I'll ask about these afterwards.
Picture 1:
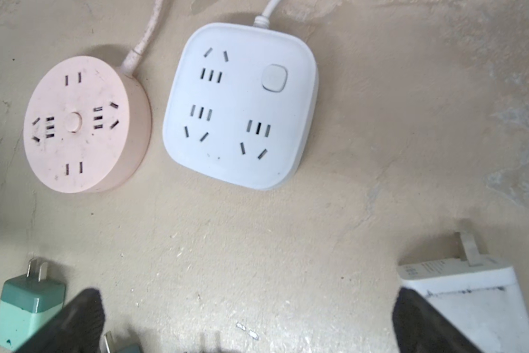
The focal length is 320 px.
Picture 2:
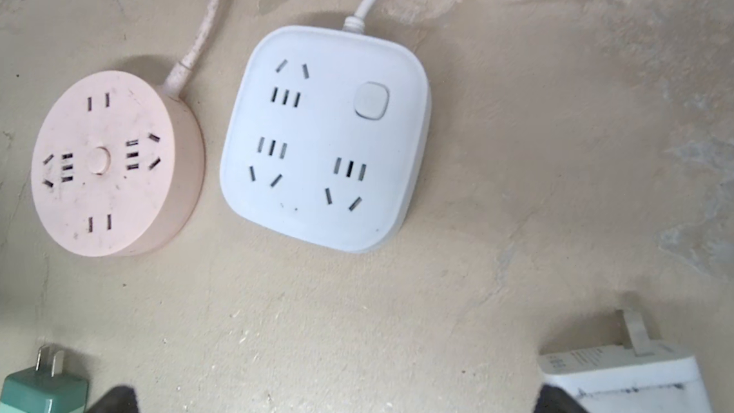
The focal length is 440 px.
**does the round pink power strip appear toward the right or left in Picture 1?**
left

